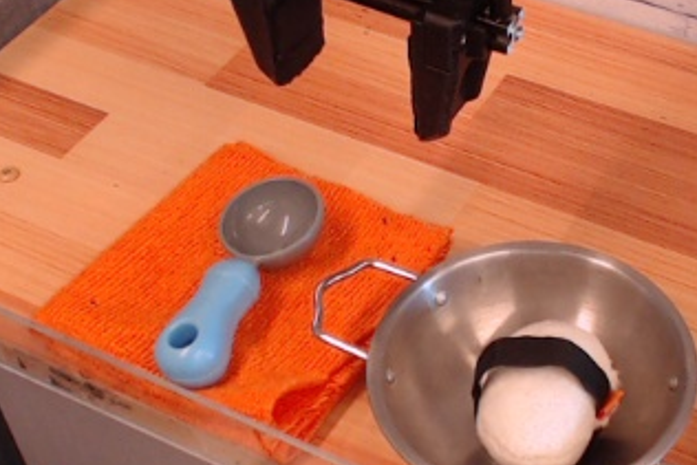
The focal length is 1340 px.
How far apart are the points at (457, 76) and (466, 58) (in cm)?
0.6
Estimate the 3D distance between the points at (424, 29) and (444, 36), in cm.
0.6
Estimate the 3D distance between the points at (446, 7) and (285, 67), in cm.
7.6
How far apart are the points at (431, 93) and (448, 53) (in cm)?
1.9
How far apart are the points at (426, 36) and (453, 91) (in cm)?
2.0
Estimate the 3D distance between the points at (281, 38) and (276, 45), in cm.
0.3
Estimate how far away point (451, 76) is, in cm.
37.8
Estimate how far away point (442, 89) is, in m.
0.384
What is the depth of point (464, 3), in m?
0.368
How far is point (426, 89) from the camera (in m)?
0.387
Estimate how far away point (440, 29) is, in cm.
36.7
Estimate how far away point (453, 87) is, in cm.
38.3
